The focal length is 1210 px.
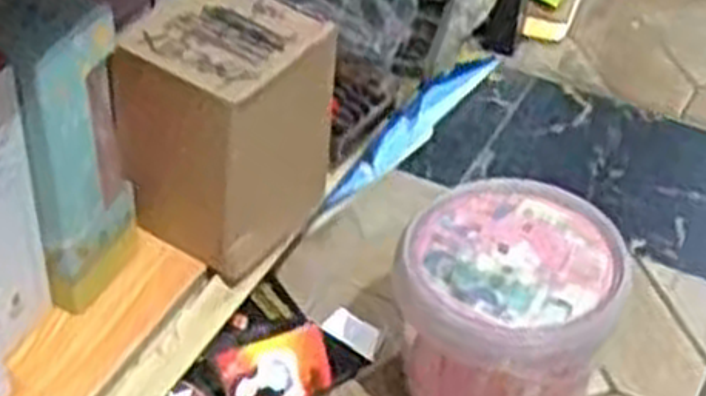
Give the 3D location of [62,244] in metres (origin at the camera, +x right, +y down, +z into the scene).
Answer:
(-0.179, 0.028, 0.736)

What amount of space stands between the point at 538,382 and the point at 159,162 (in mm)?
291

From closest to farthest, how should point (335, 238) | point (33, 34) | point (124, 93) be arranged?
point (33, 34)
point (124, 93)
point (335, 238)

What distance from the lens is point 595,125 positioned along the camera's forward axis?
3.657ft

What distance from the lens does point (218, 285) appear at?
806 millimetres

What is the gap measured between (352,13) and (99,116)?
11.44 inches

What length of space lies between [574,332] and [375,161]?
0.314 m

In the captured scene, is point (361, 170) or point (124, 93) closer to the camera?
point (124, 93)

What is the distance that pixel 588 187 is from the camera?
105.3cm

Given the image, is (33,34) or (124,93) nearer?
(33,34)

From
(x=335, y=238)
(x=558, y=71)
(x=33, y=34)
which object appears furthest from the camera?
(x=558, y=71)

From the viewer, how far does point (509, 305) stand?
0.786 m

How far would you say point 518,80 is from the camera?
1148 millimetres

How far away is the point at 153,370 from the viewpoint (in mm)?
765

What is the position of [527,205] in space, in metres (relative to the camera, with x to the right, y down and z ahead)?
(0.121, 0.006, 0.851)

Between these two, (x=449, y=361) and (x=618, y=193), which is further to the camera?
(x=618, y=193)

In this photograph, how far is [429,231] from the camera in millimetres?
826

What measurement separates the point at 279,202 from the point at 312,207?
1.93 inches

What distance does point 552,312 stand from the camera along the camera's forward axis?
78.4 cm

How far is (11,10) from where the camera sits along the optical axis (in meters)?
0.691

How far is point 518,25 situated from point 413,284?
0.445 m

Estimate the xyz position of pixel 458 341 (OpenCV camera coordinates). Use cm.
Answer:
(6.8, 9.3, 78.6)

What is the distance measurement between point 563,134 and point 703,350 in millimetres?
257
